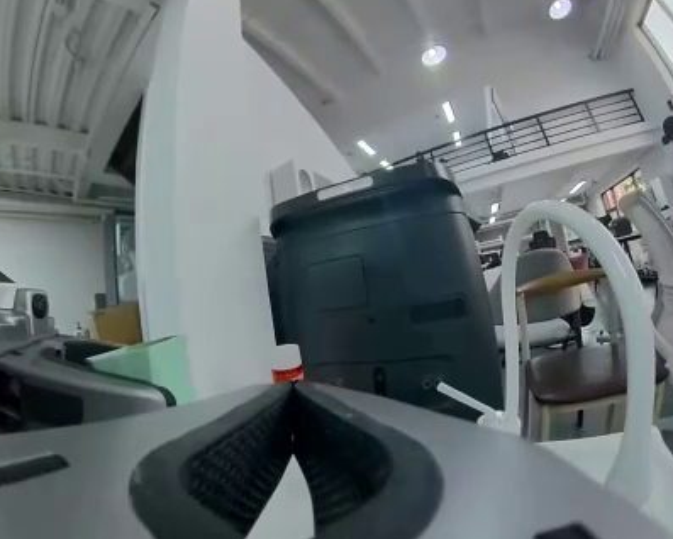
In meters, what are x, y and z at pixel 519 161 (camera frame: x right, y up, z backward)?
(3.837, 2.128, -4.567)

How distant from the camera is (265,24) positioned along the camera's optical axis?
2949 millimetres

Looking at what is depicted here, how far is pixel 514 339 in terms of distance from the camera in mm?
266

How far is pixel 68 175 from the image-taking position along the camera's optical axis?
6.151 feet

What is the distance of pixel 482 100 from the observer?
4.894 meters

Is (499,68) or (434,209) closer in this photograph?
(434,209)

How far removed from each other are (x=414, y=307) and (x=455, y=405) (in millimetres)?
243

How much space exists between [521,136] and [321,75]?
167.39 inches

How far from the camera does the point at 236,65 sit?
2.080ft

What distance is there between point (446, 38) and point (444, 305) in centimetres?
580.5

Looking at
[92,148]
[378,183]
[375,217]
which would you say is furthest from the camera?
[92,148]

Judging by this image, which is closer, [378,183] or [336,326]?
[378,183]

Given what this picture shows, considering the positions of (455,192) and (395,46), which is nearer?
(455,192)

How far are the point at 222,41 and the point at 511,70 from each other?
21.235ft

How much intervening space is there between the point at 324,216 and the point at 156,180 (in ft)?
1.345

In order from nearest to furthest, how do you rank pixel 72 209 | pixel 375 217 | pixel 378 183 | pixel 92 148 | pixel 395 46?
1. pixel 378 183
2. pixel 375 217
3. pixel 92 148
4. pixel 72 209
5. pixel 395 46

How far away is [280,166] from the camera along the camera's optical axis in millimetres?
1970

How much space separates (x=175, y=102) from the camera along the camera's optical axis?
17.59 inches

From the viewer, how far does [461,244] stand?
0.565m

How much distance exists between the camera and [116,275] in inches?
63.14

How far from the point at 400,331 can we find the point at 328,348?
0.180 metres

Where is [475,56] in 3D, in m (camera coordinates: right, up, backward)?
(2.995, 4.223, -4.026)

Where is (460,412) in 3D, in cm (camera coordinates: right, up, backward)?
(28.3, -32.0, -52.4)
